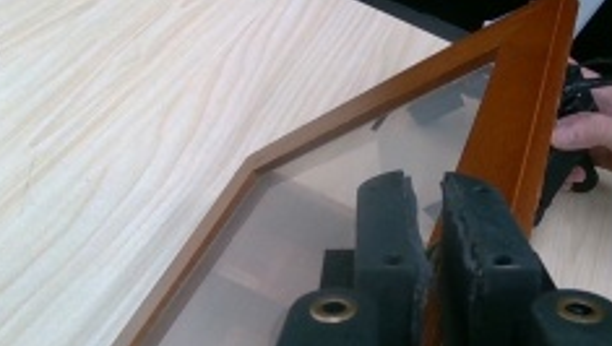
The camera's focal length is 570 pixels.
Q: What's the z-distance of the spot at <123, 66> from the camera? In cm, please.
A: 43.6 centimeters
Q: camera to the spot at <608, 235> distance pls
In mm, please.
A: 407 millimeters
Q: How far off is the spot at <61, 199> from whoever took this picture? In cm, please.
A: 35.7 centimeters
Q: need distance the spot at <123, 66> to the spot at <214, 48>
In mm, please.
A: 71 millimeters
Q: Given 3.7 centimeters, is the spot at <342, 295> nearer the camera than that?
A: nope
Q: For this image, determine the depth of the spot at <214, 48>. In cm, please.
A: 46.5 centimeters
